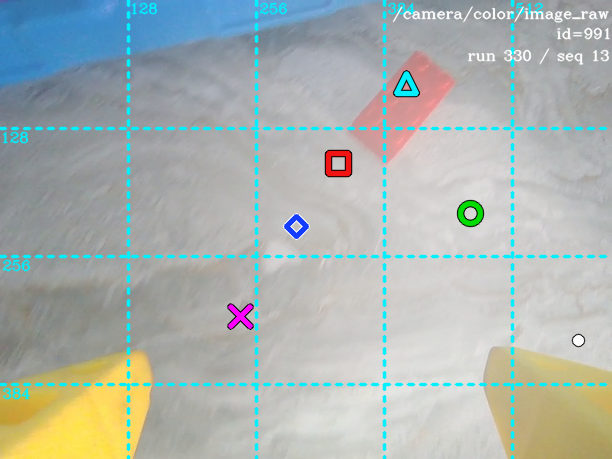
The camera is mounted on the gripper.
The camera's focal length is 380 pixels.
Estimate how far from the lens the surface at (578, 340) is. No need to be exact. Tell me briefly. It's 9 in away.
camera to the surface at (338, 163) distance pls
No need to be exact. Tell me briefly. 9 in from the camera.
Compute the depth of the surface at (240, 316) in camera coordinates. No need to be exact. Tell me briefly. I'd say 8 in.
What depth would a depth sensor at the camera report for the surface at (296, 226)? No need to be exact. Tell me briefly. 9 in.
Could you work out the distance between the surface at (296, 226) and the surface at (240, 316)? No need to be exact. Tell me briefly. Straight line: 2 in.
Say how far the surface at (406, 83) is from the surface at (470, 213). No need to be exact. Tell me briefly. ~4 in
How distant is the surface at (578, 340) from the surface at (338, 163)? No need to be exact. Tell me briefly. roughly 7 in
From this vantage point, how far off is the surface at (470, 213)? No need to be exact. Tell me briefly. It's about 9 in away.
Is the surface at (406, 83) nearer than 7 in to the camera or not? No.
